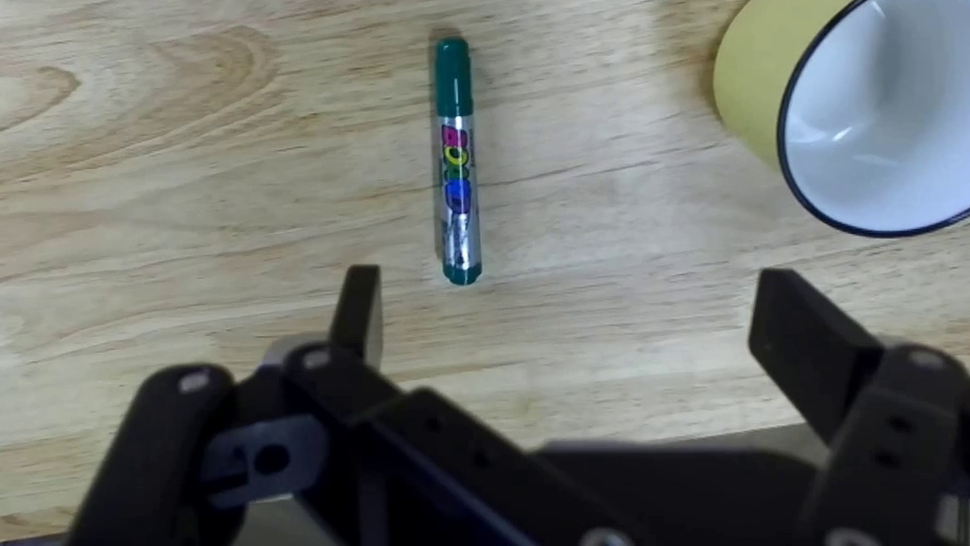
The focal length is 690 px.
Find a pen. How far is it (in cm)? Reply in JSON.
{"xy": [458, 169], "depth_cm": 32.0}
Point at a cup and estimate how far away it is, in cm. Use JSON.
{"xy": [763, 65], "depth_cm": 26.1}
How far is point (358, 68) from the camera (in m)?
0.321
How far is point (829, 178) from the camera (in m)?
0.286
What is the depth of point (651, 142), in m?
0.332
